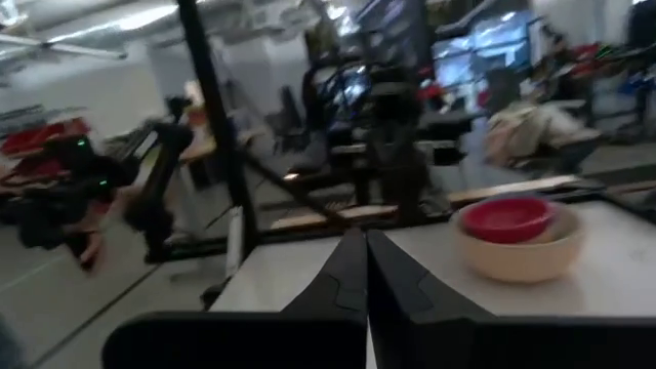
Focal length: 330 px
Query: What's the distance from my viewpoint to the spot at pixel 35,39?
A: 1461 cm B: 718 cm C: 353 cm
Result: C: 353 cm
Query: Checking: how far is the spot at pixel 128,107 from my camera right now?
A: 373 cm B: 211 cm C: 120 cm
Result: A: 373 cm
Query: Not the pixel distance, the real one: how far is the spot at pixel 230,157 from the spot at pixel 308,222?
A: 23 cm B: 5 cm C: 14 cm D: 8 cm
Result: A: 23 cm
